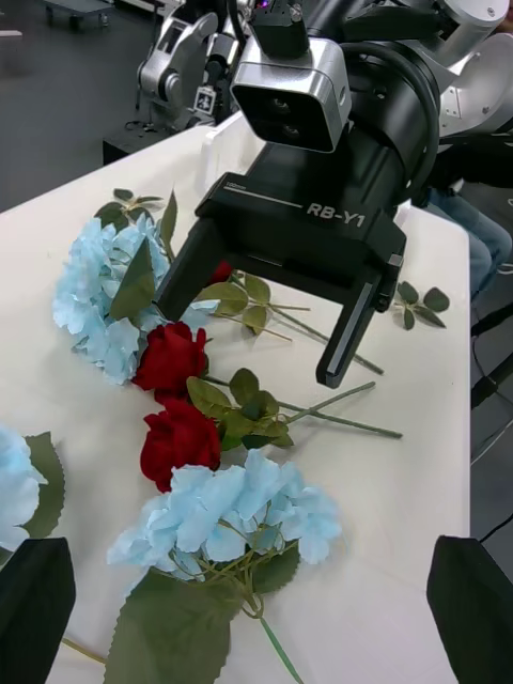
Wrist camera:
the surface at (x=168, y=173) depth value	84.3 centimeters
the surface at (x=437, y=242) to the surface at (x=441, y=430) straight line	53.7 centimeters
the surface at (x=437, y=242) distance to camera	91.0 centimeters
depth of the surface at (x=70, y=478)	37.3 centimeters
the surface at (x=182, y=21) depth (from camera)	190.6 centimeters
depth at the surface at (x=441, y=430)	52.0 centimeters
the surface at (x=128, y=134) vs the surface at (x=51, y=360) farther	the surface at (x=128, y=134)
